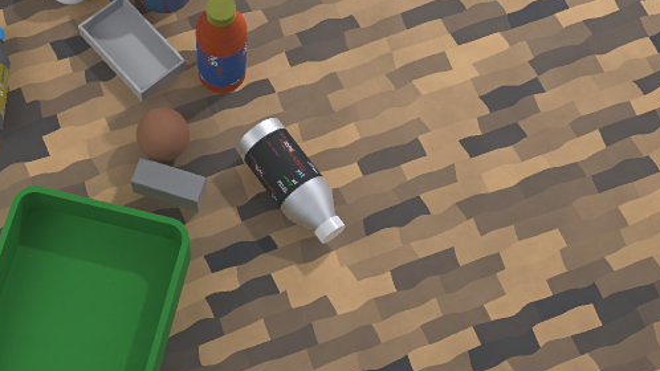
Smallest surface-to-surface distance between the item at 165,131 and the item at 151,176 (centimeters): 0.4 cm
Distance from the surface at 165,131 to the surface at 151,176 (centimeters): 5.0 cm
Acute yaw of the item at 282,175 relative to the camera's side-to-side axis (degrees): 53°
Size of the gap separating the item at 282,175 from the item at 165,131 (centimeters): 5.2 cm
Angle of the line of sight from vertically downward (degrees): 23°
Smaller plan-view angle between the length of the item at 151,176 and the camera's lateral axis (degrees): 16°
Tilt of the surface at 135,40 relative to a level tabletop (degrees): 0°
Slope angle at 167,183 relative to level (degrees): 1°
